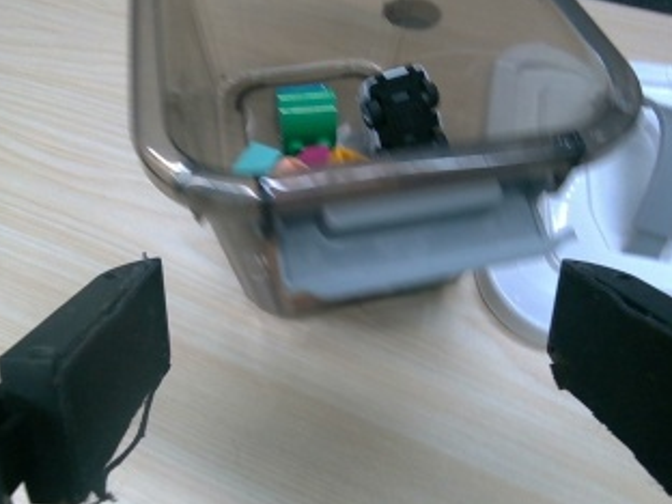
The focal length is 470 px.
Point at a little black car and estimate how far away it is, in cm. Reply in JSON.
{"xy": [406, 106], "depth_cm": 26.4}
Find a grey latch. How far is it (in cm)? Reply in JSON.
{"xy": [401, 244], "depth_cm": 13.9}
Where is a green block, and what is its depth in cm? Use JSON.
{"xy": [306, 115], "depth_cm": 24.8}
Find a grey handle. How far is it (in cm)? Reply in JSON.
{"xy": [666, 190], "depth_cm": 24.6}
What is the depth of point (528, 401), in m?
0.223
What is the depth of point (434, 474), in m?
0.206
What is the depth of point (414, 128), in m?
0.267
